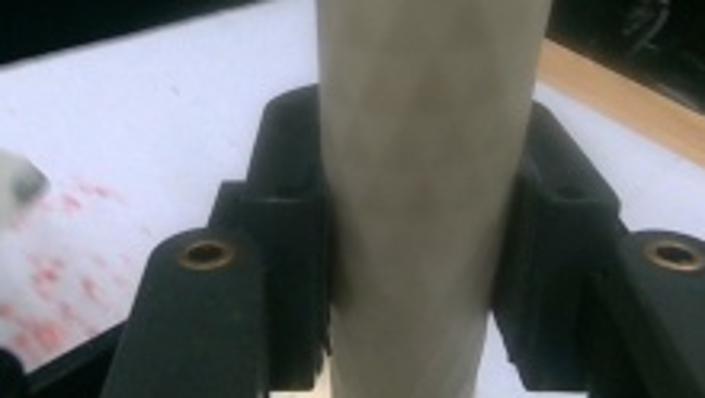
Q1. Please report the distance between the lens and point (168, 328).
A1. About 64 millimetres.

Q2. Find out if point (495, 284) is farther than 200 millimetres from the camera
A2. No

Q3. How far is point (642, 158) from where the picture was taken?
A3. The depth is 391 millimetres.

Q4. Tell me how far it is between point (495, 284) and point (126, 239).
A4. They're about 227 millimetres apart.

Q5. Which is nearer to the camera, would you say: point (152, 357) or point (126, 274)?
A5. The nearer one is point (152, 357).

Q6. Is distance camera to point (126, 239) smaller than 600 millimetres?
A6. Yes

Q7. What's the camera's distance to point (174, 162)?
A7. Somewhere near 333 millimetres.

